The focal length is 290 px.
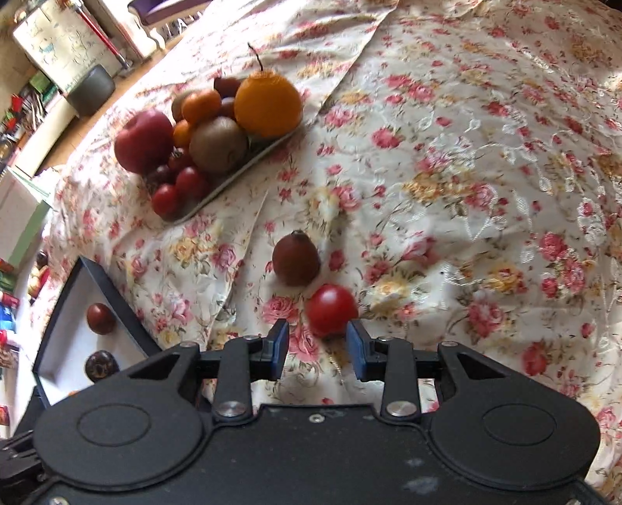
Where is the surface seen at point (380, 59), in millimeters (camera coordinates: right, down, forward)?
(72, -232, 279)

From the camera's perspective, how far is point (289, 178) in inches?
9.71

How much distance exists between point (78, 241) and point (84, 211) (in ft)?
0.172

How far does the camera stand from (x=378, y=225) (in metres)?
0.207

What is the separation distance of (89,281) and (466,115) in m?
0.472

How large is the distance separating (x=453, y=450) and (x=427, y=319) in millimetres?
144

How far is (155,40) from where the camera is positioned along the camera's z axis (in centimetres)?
154.5

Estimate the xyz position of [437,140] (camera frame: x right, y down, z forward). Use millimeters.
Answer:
(101, -99, 219)

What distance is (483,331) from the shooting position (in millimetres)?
168

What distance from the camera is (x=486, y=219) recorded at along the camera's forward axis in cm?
18.8

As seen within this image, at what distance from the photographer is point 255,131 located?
249mm

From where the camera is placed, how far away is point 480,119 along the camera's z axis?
0.709 ft

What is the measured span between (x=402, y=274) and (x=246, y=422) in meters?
0.157

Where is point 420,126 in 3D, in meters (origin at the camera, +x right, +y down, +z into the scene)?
(0.089, -0.115, 0.228)

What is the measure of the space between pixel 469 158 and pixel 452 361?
7.53 inches

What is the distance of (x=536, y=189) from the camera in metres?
0.186

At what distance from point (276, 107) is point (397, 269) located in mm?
175

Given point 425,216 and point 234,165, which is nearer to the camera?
point 425,216

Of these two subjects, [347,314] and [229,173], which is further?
[229,173]

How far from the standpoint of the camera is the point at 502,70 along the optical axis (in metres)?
0.241

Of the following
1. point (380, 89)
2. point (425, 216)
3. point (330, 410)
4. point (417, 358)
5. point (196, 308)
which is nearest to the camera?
point (330, 410)

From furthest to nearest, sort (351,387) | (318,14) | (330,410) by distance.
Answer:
(318,14) → (351,387) → (330,410)

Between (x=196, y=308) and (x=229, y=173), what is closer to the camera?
(x=196, y=308)
